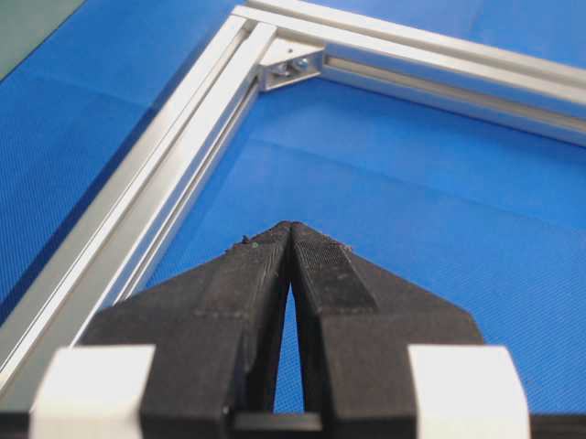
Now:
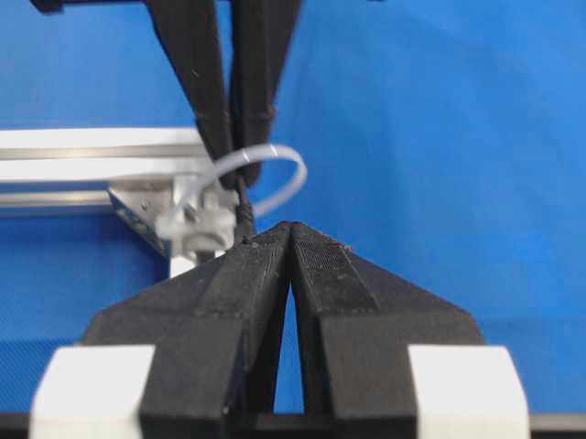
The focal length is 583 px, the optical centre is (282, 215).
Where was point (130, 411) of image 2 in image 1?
on the gripper
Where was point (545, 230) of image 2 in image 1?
out of view
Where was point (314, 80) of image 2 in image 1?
out of view
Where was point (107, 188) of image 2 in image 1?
out of view
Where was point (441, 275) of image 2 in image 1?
out of view
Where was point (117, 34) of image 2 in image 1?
out of view
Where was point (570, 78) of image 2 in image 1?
out of view
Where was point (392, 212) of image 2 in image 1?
out of view
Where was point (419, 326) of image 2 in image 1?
on the gripper
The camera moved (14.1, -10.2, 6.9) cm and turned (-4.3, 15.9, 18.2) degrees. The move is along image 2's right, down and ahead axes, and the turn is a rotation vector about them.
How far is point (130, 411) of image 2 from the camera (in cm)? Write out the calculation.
Match in image 1: it moves with the camera, so can't triangulate
Depth ≈ 6.0 cm
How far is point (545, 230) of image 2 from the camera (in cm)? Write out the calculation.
Match in image 1: out of view, so can't triangulate
Depth ≈ 29.6 cm
